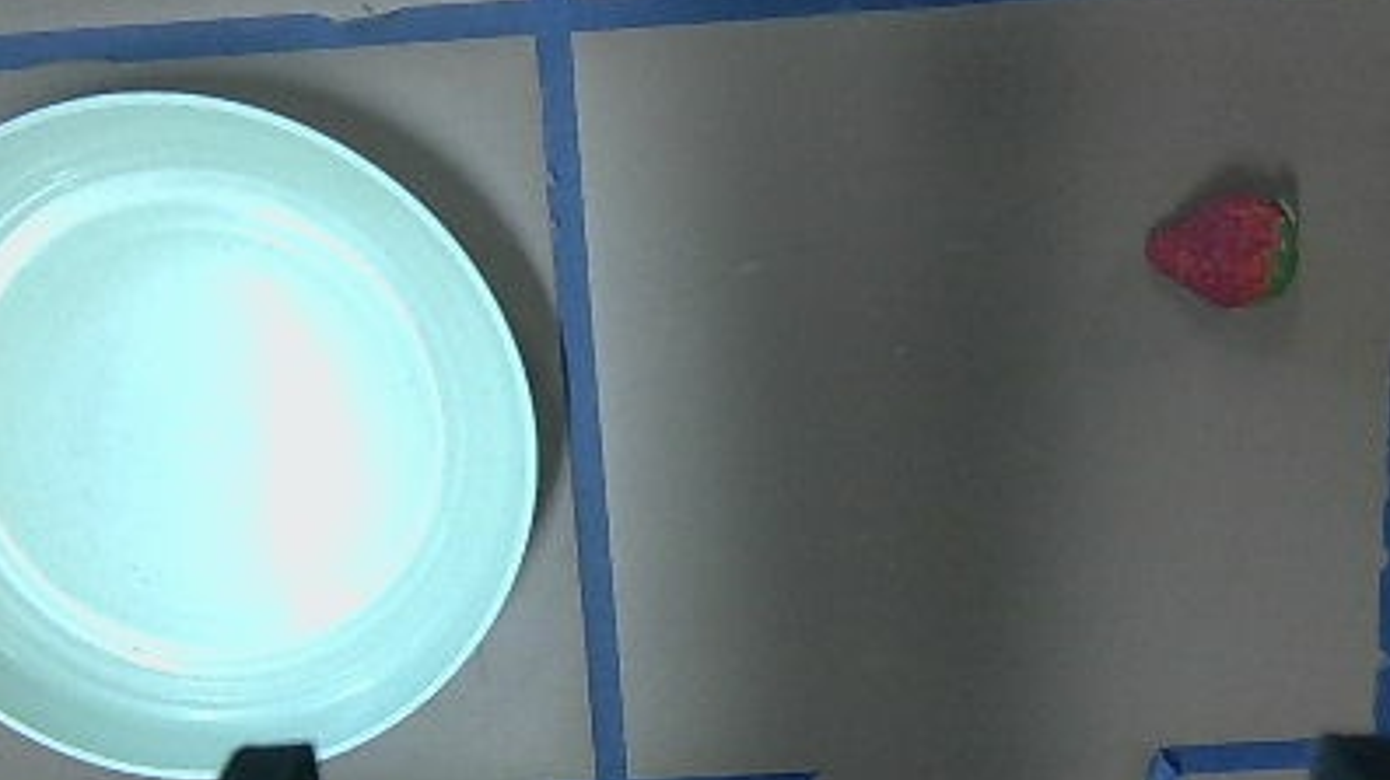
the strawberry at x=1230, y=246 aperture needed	39 mm
